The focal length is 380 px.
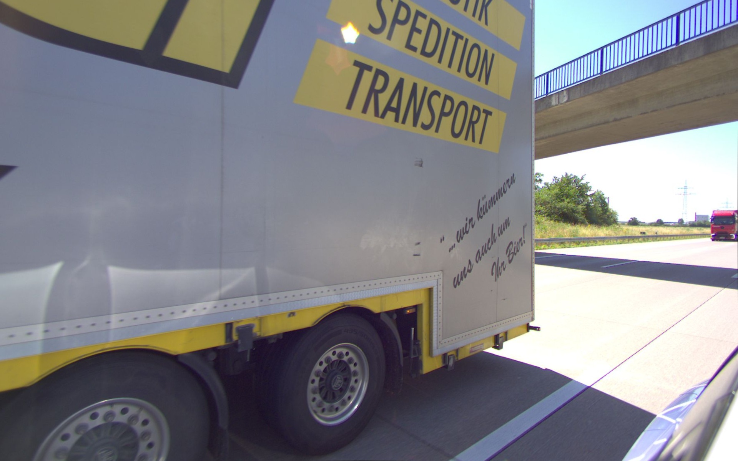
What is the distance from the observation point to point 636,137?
1684 cm

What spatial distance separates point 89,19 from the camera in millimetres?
1562

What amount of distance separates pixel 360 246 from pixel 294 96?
0.98 meters

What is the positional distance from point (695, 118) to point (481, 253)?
1535cm

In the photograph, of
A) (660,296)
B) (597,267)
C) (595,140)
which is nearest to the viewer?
(660,296)

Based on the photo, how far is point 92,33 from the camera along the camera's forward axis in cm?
158

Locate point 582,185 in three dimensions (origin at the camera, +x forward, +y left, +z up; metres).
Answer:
(56.24, -32.21, 5.71)

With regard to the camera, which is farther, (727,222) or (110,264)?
(727,222)

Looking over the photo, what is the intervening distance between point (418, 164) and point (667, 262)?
17726mm

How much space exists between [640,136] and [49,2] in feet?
66.5

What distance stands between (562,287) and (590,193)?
56.6 metres

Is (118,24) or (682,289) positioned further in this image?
(682,289)

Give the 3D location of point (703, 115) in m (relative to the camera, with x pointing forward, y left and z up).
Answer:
(13.34, -11.89, 3.73)

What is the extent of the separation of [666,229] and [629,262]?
5792 cm

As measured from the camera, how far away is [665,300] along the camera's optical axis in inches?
301

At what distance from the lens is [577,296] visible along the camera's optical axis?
8.09m

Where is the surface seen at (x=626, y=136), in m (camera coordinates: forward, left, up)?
(16.81, -11.55, 3.78)

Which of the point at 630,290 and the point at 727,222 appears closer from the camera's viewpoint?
the point at 630,290

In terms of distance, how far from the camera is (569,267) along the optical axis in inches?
544

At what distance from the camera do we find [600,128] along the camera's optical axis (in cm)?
1562

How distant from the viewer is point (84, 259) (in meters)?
1.57

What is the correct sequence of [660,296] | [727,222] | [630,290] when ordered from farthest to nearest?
[727,222] → [630,290] → [660,296]

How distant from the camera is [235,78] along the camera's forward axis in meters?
1.98
